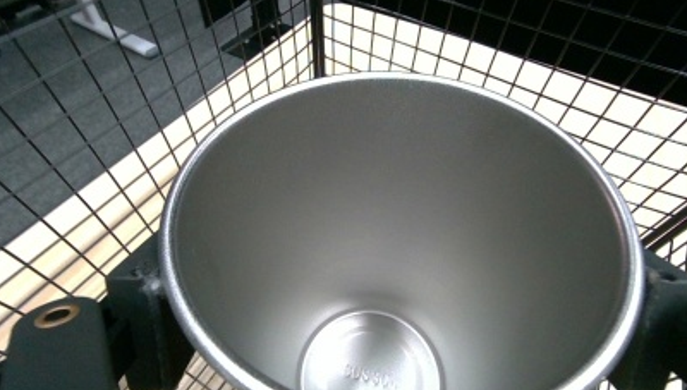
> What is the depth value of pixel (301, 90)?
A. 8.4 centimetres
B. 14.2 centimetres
A
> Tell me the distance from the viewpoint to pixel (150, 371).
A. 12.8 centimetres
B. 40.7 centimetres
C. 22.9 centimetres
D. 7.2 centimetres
D
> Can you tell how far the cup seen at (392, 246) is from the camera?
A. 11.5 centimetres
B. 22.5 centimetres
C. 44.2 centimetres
A
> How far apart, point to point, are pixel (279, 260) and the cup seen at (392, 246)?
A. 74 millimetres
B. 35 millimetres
B
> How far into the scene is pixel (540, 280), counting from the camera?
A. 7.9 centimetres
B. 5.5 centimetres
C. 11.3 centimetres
A
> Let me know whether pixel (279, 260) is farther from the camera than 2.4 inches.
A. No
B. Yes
B
